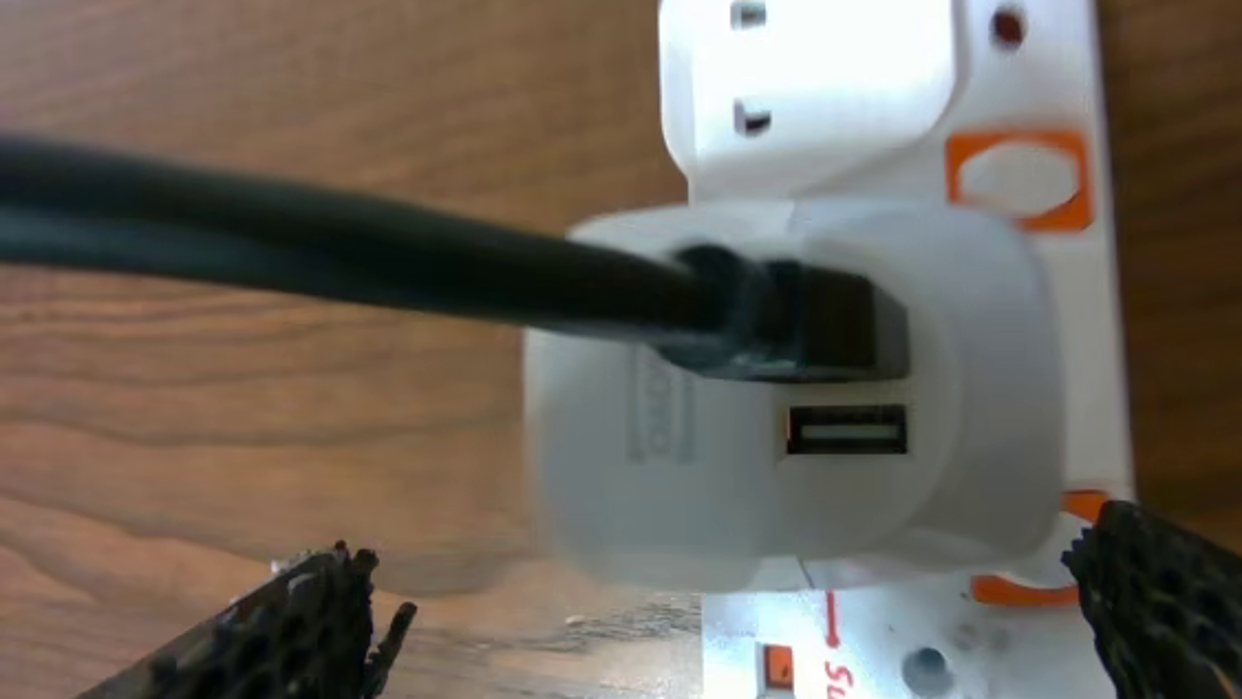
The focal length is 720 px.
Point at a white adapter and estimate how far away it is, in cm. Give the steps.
Location: (729, 486)
Endpoints: (529, 405), (1060, 382)
Apparent size = √((1060 - 529)² + (405 - 382)²) = 531 px
True size ≈ 6.3 cm
Distance = focal length · true size / apparent size = 720 · 6.3 / 531 = 8.5 cm
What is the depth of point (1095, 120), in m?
0.108
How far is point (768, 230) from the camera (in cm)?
8.4
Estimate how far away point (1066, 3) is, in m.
0.108
